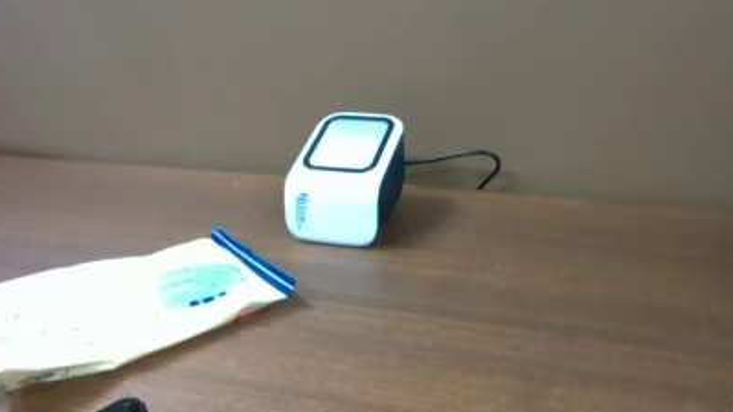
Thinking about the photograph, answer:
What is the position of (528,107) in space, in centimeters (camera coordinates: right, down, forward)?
(16.3, -9.9, 58.4)

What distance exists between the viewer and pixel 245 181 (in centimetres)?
70.0

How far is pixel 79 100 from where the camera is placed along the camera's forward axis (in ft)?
2.549

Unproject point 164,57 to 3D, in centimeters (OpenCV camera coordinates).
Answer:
(-22.6, -16.8, 70.9)

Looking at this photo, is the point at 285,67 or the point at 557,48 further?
the point at 285,67

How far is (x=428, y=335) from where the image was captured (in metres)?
0.410

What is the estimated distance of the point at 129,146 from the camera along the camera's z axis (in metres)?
0.781

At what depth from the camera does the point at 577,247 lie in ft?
1.649

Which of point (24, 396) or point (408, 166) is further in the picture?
point (408, 166)

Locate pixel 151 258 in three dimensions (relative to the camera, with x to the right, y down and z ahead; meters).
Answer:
(-0.165, 0.041, 0.488)

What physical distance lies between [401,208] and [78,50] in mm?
441

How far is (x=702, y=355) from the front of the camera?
0.362 meters

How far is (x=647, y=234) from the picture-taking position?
512 mm

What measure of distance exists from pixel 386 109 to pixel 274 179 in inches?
6.05

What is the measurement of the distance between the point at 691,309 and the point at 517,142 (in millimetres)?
255

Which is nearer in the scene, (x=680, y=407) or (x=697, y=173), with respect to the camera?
(x=680, y=407)

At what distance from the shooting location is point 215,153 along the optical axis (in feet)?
2.428

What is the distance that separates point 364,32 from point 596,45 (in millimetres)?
230

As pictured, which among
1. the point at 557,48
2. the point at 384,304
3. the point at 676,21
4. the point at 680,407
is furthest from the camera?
the point at 557,48

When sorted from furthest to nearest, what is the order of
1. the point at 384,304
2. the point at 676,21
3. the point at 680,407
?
the point at 676,21
the point at 384,304
the point at 680,407

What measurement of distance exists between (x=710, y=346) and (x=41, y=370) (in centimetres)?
41.7

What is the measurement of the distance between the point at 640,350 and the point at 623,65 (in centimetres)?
28.6

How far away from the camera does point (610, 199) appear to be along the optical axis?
23.28 inches
